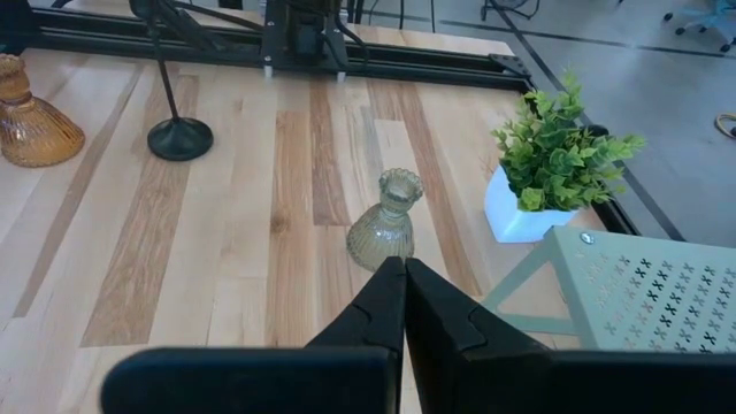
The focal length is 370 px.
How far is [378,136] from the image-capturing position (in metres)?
0.494

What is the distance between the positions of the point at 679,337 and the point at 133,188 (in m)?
0.453

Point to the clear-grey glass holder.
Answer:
(385, 225)

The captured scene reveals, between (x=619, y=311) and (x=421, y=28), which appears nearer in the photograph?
(x=619, y=311)

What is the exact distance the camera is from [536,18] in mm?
3205

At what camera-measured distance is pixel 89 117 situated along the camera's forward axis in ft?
1.389

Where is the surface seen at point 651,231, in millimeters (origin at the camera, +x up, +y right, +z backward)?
(-108, 1323, -1729)

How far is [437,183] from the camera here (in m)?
0.455

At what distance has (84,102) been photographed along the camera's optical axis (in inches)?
17.27

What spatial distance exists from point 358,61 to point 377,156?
0.197m

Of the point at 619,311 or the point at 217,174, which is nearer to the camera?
the point at 619,311

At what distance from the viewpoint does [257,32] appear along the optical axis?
0.574 m

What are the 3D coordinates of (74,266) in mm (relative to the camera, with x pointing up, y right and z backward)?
(-49, -248, -313)

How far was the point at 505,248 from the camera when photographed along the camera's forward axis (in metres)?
0.408

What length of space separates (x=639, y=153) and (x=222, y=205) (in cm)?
247.9

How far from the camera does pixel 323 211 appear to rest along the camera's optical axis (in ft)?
1.305

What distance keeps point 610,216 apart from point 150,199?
20.49 inches

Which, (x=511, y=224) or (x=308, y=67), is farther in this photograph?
(x=308, y=67)
